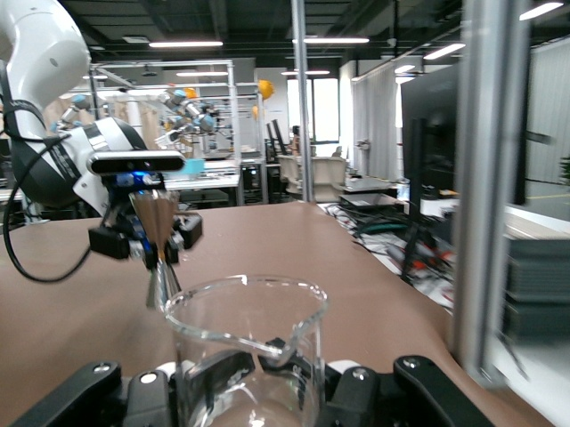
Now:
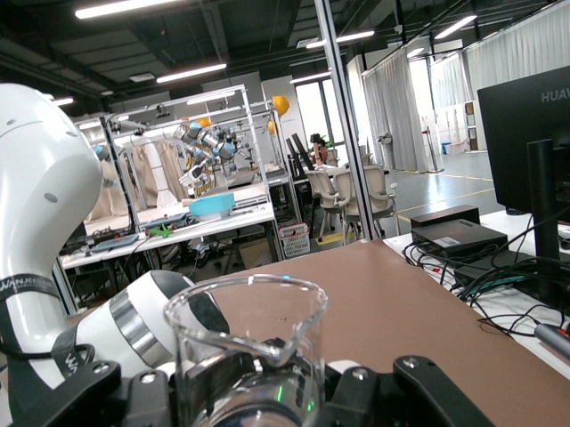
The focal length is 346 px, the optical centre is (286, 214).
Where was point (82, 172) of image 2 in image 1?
[76, 54]
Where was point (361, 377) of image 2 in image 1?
on the gripper
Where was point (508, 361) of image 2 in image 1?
[359, 261]
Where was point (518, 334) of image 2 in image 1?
[378, 254]
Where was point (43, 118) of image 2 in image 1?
[54, 13]
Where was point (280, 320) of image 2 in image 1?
moved
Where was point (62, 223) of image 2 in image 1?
[57, 83]
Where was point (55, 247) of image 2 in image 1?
[50, 98]
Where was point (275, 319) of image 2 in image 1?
moved
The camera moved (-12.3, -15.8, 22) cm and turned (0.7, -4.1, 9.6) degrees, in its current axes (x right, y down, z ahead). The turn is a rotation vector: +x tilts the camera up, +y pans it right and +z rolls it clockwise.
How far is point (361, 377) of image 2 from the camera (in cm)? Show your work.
In image 1: it moves with the camera, so can't triangulate
Depth by eye ≈ 10.9 cm
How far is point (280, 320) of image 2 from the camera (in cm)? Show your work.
In image 1: it moved, so can't triangulate
Depth by eye ≈ 15.4 cm
